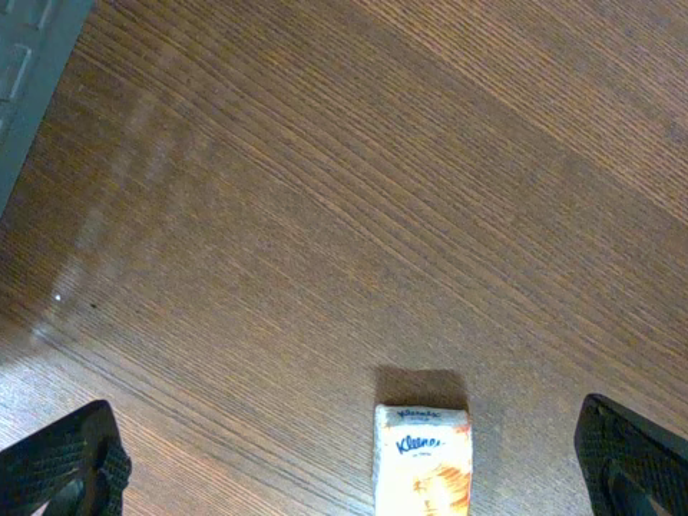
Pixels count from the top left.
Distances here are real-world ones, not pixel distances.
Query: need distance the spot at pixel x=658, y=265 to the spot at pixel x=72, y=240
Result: Approximately 345 mm
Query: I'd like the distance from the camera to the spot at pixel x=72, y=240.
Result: Approximately 280 mm
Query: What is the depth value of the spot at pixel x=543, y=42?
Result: Approximately 251 mm
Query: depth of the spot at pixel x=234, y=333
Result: Approximately 283 mm
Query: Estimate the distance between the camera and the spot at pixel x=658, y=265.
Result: Approximately 264 mm
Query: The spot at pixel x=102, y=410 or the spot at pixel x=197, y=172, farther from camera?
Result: The spot at pixel x=197, y=172
